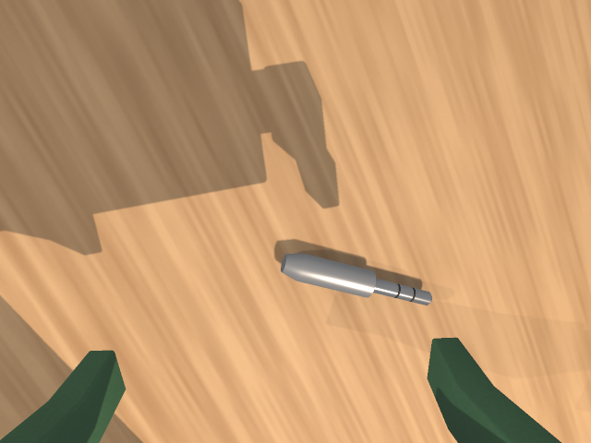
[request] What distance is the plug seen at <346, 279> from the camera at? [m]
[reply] Around 0.159 m.
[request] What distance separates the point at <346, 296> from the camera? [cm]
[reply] Around 17.3 cm.
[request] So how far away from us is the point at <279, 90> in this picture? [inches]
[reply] Around 6.0 in.
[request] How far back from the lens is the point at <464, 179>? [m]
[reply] Around 0.173 m.
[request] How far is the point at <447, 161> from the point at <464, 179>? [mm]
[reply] Around 12 mm.
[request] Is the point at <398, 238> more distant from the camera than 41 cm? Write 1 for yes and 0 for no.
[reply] 0
